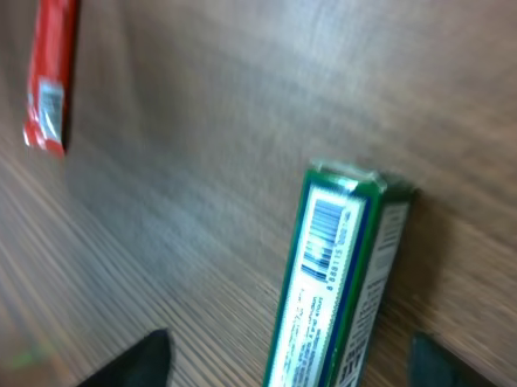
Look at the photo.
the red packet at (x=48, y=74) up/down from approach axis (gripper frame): Up: 5.2 cm
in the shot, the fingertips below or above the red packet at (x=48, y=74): Below
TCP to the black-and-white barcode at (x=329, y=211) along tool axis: 2.7 cm
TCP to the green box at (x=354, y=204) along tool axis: 2.4 cm
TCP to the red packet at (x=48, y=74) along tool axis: 16.2 cm
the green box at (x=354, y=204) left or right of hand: Right
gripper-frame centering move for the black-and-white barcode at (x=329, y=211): Right: 1.1 cm; up: 2.6 cm
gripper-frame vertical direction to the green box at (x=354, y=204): Up
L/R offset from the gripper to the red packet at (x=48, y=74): Left: 14.4 cm
